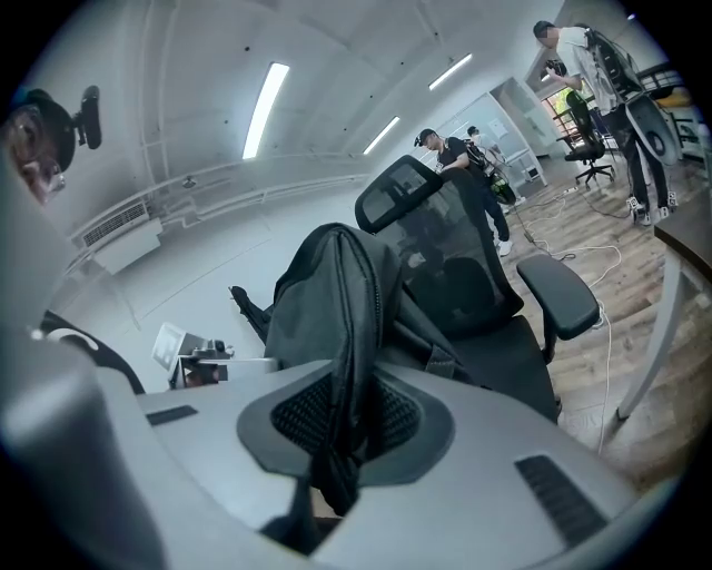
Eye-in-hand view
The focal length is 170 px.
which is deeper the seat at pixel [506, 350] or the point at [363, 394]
The seat at pixel [506, 350].
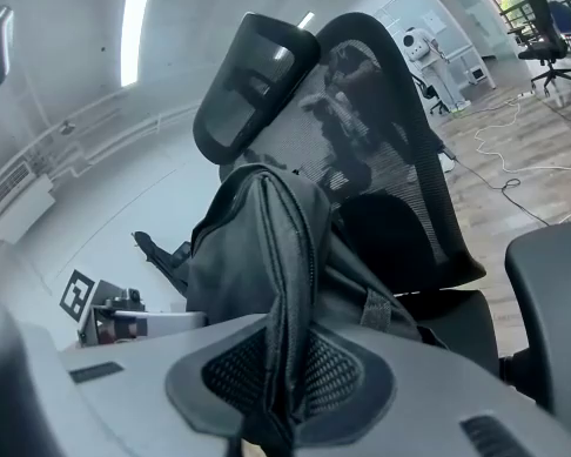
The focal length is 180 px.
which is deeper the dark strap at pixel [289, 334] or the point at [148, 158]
The point at [148, 158].
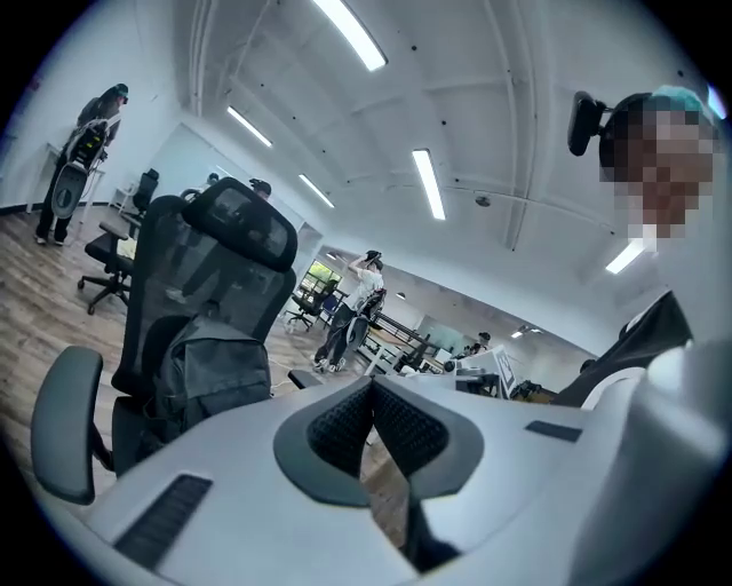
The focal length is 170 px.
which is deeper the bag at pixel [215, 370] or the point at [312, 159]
The point at [312, 159].
